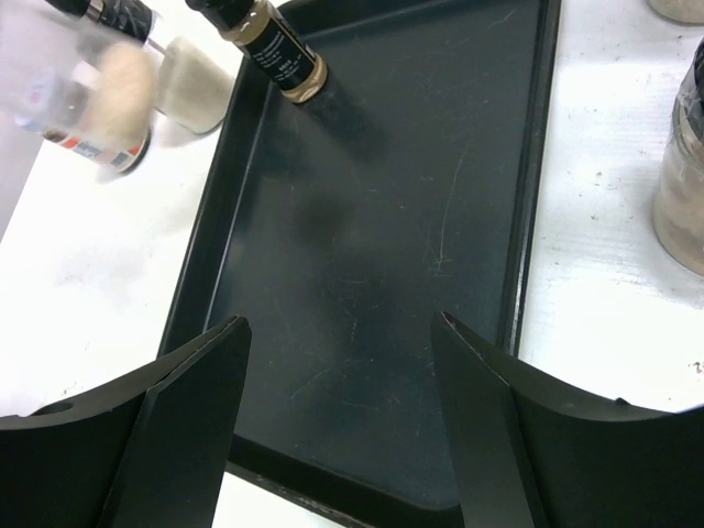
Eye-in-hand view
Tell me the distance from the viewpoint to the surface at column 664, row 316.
It's 18.6 cm away.
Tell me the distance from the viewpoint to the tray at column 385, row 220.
It's 27.0 cm away.
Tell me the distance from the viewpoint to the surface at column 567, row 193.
It's 22.0 cm away.
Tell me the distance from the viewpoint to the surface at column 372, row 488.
It's 22.6 cm away.
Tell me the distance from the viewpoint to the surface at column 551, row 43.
It's 22.0 cm away.
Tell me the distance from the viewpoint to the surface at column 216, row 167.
It's 33.3 cm away.
